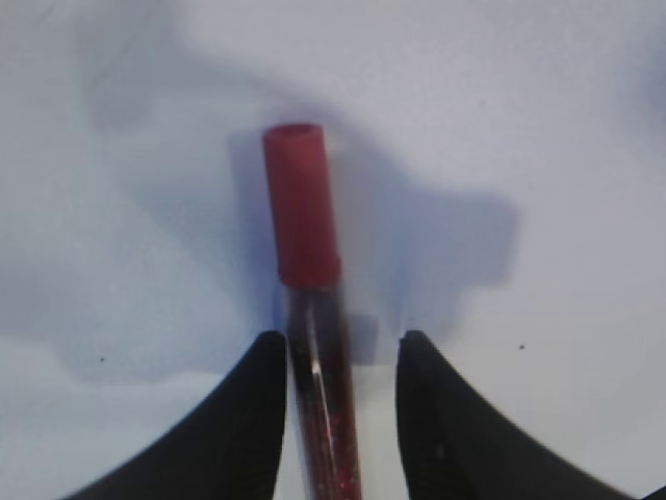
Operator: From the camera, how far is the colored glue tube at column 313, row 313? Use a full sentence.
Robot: In camera coordinates, the colored glue tube at column 313, row 313 has a depth of 11.0 cm.
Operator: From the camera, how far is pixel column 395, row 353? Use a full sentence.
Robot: In camera coordinates, pixel column 395, row 353 has a depth of 12.9 cm.
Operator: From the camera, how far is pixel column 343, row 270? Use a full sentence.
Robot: In camera coordinates, pixel column 343, row 270 has a depth of 11.7 cm.
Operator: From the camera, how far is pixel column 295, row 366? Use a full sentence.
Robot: In camera coordinates, pixel column 295, row 366 has a depth of 11.8 cm.
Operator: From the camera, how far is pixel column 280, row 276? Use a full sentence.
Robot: In camera coordinates, pixel column 280, row 276 has a depth of 11.1 cm.
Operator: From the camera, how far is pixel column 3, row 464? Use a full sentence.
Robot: In camera coordinates, pixel column 3, row 464 has a depth of 13.3 cm.
